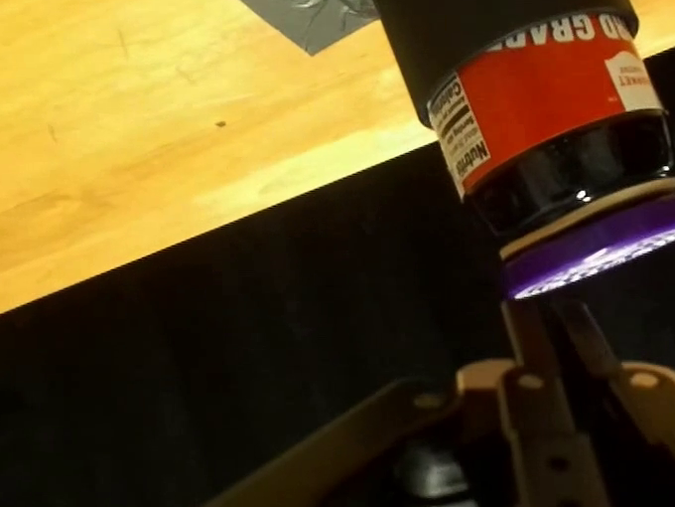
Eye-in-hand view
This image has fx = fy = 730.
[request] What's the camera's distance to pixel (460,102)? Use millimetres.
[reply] It's 223 mm away.
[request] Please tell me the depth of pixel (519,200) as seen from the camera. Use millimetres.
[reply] 214 mm.
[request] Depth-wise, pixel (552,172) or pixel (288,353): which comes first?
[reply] Pixel (552,172) is closest.
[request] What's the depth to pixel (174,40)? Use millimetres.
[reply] Looks like 284 mm.
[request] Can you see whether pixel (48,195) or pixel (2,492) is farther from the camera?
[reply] It would be pixel (2,492).
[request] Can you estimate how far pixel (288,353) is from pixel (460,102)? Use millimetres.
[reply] About 696 mm.
